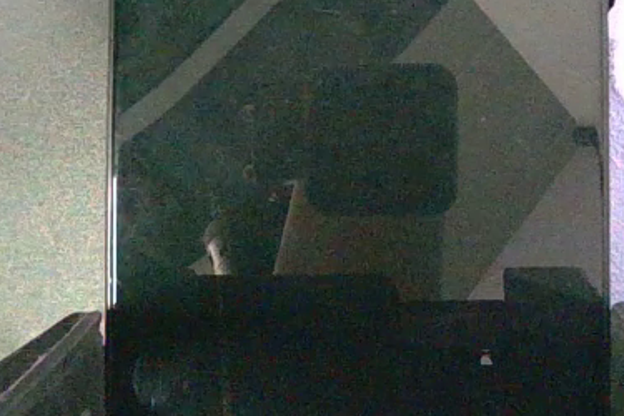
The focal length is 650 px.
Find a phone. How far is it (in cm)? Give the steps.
Location: (360, 267)
Opposite edges: (112, 132), (606, 132)
Apparent span = 606 - 112 = 494 px
True span ≈ 7.0 cm
Distance = focal length × true span / apparent span = 650 × 7.0 / 494 = 9.2 cm
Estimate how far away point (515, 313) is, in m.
0.087
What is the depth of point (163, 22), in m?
0.094
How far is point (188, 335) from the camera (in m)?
0.090
